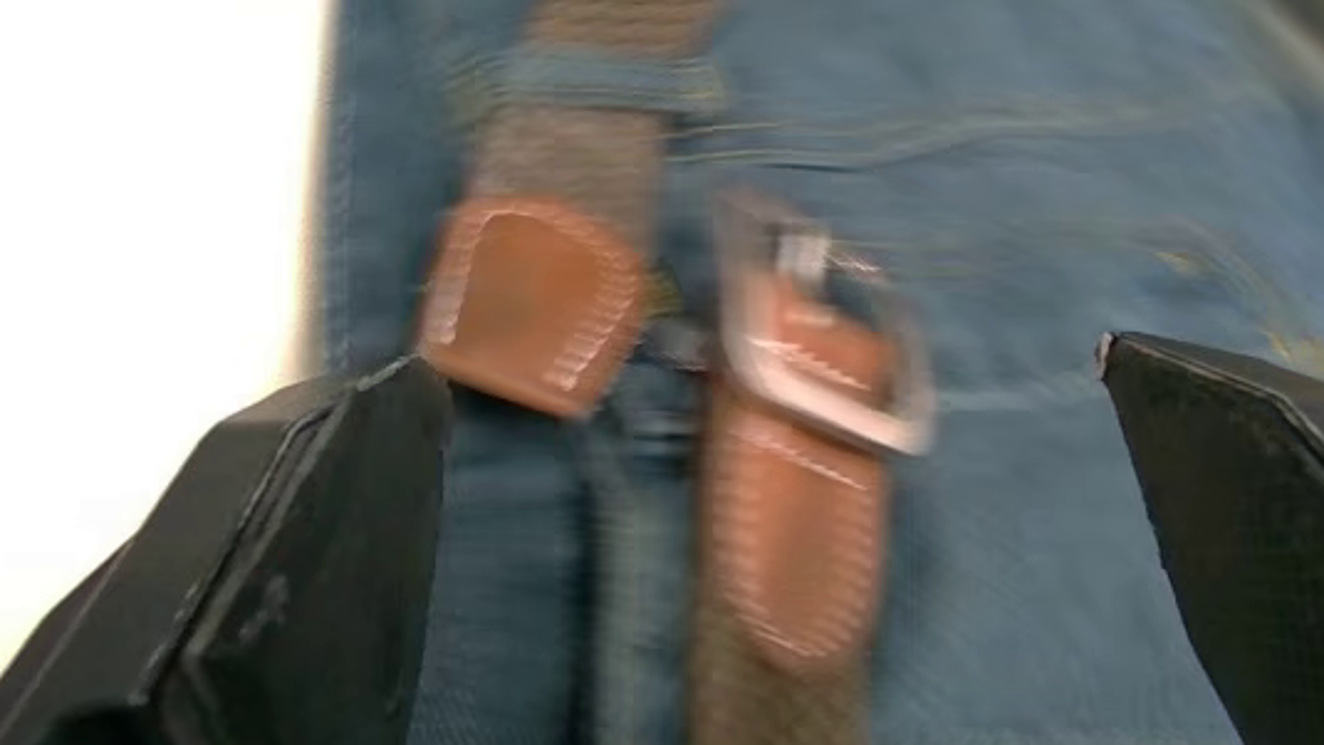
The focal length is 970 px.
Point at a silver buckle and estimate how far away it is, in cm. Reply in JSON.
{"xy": [765, 236], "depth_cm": 17.6}
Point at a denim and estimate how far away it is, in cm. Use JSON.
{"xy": [1085, 45], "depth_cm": 27.0}
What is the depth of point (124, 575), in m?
0.061
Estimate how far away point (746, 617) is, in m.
0.134
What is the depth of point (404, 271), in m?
0.161
